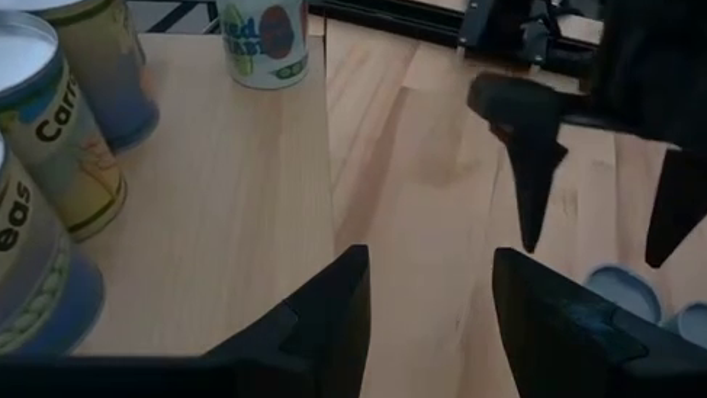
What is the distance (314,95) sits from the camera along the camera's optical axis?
35.7 centimetres

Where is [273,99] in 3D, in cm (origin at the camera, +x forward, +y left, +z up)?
(35.1, 5.8, 7.3)

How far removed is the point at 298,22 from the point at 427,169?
9.62 inches

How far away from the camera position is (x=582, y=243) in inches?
18.14

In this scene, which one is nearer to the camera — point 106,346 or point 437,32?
point 106,346

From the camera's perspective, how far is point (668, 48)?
8.31 inches

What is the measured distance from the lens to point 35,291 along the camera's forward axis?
0.198 m

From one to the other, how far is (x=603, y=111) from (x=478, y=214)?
9.99 inches

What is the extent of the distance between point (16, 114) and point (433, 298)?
12.75 inches

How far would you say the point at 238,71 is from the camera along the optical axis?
351 mm

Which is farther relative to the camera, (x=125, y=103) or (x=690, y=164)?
(x=125, y=103)

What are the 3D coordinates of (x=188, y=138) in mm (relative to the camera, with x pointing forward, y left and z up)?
(321, 108, 40)

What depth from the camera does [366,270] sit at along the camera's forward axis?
9.6cm

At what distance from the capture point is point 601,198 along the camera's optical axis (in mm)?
501

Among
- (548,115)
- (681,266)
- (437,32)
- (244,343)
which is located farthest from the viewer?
(437,32)

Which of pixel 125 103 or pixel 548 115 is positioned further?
pixel 125 103

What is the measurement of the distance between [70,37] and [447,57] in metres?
0.513

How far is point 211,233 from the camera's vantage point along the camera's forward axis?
275 millimetres

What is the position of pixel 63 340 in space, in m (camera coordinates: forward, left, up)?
(0.223, 0.129, -0.063)

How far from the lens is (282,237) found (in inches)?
10.82

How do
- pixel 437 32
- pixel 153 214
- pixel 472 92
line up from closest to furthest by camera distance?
pixel 472 92, pixel 153 214, pixel 437 32

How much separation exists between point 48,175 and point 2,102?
4.1 centimetres

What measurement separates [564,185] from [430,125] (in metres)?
0.171
